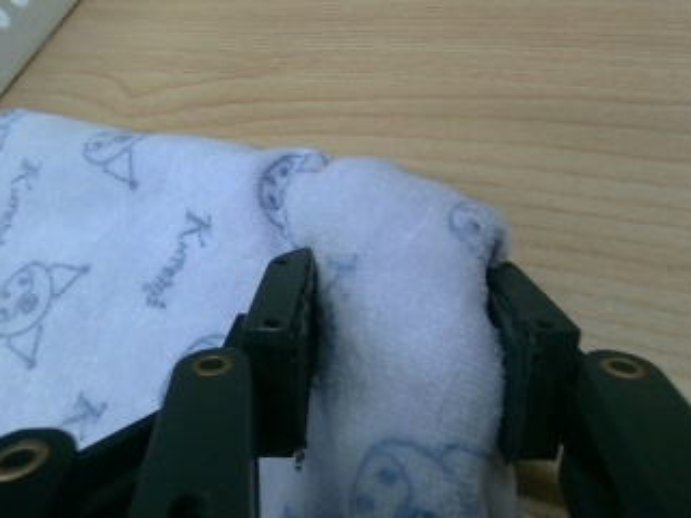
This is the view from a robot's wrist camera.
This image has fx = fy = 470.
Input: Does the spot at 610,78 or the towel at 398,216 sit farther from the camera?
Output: The spot at 610,78 lies farther out.
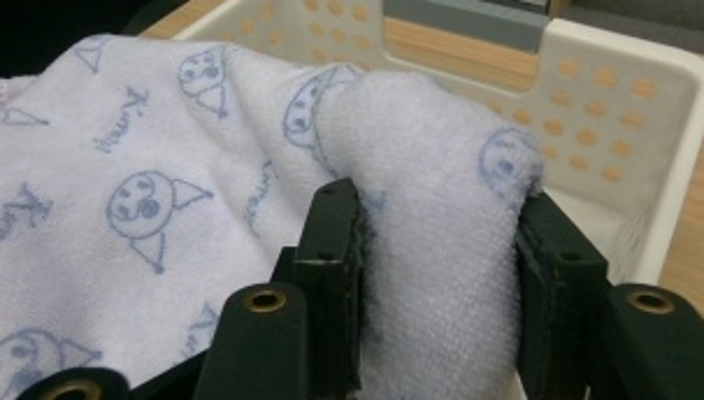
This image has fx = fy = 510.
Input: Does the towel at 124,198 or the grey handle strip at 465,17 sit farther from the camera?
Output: The grey handle strip lies farther out.
